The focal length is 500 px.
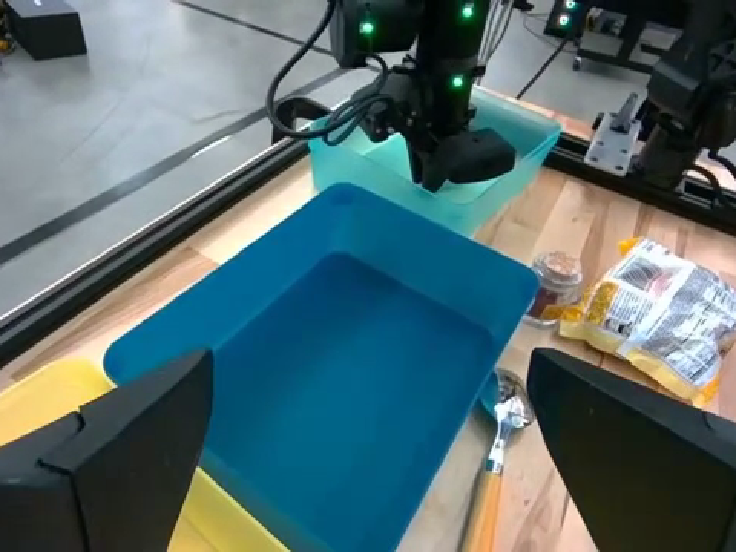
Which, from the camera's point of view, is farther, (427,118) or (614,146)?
(614,146)

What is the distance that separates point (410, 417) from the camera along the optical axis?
34.7 centimetres

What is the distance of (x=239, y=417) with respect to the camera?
0.325 m

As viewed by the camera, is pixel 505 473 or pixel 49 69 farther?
pixel 49 69

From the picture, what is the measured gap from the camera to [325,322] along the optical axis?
1.306ft

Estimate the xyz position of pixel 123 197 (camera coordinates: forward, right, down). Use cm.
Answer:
(191.6, -97.8, -31.6)

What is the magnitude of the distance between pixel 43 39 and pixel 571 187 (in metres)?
3.168

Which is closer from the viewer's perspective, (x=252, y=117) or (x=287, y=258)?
(x=287, y=258)

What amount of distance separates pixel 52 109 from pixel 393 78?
2.542 metres

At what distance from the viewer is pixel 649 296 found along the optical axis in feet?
1.356

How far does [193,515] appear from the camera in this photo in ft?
0.860

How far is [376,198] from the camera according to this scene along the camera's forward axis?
42.1 centimetres

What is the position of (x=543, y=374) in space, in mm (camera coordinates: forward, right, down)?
(104, 36, 20)

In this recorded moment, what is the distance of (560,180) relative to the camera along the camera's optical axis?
0.635m

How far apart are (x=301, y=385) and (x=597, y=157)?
1.646 ft

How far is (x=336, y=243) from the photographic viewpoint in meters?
0.458

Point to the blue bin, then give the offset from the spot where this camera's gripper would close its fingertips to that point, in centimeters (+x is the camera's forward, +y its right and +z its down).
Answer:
(342,367), offset (25.9, -2.1, 4.8)

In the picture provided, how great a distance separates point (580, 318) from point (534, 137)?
29.0 centimetres
